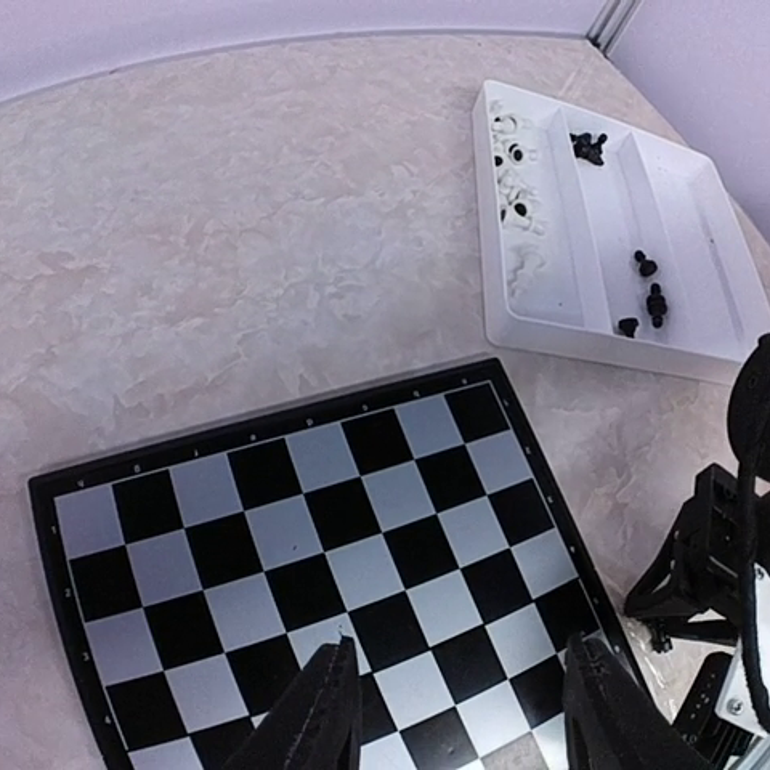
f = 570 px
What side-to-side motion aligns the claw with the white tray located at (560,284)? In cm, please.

8.1 centimetres right

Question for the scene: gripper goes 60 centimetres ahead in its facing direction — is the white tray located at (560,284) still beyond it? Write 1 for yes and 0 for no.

0

